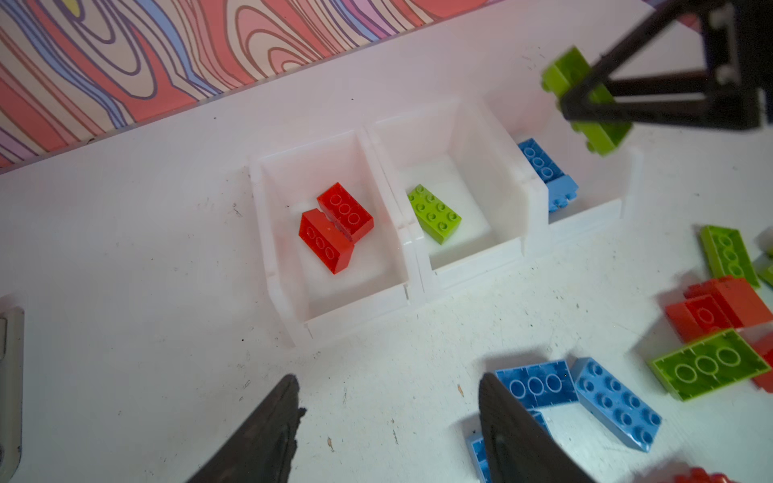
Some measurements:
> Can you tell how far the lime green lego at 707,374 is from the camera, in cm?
22.7cm from the camera.
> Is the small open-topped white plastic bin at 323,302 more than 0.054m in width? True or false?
True
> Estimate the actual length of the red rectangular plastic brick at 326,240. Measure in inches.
I'd say 2.7in.
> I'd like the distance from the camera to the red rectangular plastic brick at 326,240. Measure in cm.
28.2cm from the camera.
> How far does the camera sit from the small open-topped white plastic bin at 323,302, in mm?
Somewhere near 284mm.
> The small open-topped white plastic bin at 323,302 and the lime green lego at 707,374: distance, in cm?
34.4cm or so.
